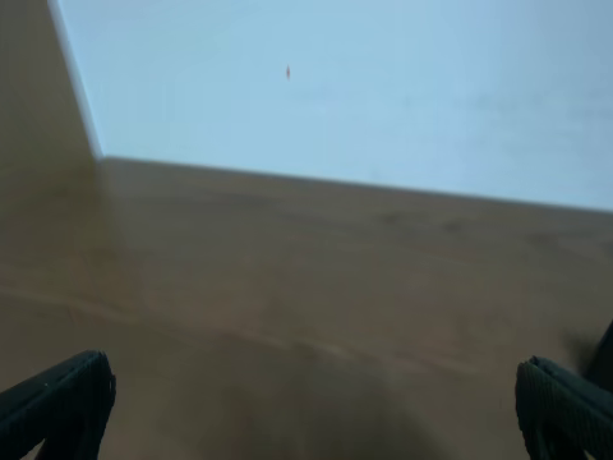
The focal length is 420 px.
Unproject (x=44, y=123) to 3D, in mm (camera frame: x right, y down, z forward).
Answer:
(-396, -161, 630)

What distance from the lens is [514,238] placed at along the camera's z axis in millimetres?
536

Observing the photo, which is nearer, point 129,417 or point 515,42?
point 129,417

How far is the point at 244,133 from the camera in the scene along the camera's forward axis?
0.677 m

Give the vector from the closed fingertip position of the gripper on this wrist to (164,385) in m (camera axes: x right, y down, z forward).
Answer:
(-0.124, 0.100, 0.264)

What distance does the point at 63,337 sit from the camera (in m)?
0.405

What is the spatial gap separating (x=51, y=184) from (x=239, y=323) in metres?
0.443

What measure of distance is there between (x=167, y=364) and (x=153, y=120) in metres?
0.469

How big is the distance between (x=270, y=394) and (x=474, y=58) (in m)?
0.478

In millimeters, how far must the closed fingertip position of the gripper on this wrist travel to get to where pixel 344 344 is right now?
311

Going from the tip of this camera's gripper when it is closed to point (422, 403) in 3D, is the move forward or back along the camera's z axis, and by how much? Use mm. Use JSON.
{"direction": "forward", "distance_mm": 246}

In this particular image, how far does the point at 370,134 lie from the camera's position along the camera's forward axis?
625mm

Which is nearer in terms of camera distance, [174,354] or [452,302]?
[174,354]

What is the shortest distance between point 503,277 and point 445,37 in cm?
31.4

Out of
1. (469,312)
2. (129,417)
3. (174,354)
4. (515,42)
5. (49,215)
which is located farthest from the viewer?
(49,215)

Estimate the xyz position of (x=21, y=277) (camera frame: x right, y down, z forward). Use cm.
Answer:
(-32.9, 5.5, 48.2)

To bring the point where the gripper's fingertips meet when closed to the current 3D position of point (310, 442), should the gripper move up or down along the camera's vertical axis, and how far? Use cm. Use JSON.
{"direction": "down", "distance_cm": 12.8}

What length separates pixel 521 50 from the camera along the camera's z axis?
517mm

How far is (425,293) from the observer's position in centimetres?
45.2

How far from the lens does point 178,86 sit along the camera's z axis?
66.1 centimetres

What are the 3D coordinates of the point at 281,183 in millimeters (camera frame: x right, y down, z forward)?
(-40, -75, 673)

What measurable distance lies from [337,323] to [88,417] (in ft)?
1.121

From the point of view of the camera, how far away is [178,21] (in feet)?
1.985

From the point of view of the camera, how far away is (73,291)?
1.514ft

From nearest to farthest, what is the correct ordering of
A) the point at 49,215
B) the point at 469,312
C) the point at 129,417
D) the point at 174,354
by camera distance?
1. the point at 129,417
2. the point at 174,354
3. the point at 469,312
4. the point at 49,215

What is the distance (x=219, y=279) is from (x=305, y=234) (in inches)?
5.25

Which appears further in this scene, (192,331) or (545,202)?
(545,202)
